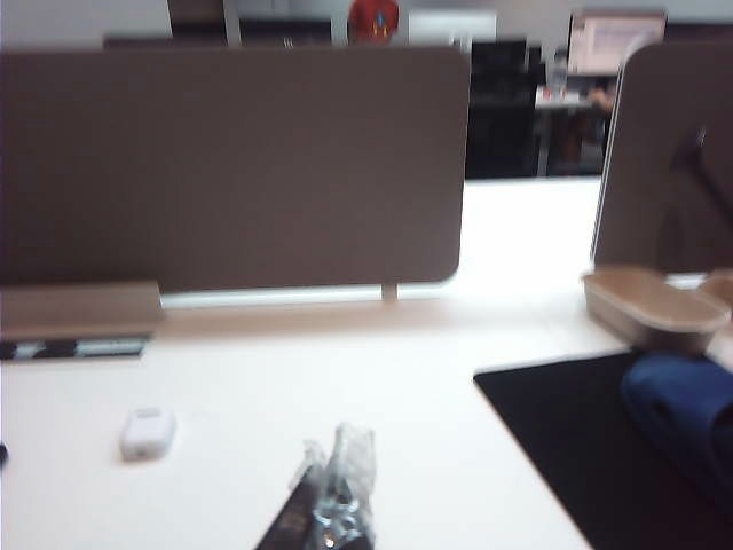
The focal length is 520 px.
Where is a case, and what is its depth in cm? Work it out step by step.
Pixel: (148, 431)
Endpoints: (148, 408), (148, 461)
Apparent size = 461 − 408 = 53 px
Actual size ≈ 5.1 cm
Depth = focal length × actual size ÷ apparent size = 520 × 5.1 ÷ 53 = 50.0 cm
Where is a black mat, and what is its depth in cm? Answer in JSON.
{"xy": [573, 424], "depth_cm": 51.2}
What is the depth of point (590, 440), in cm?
49.0
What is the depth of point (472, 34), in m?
3.393
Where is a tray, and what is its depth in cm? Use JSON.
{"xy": [653, 305], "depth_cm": 72.3}
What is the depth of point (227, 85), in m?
0.641
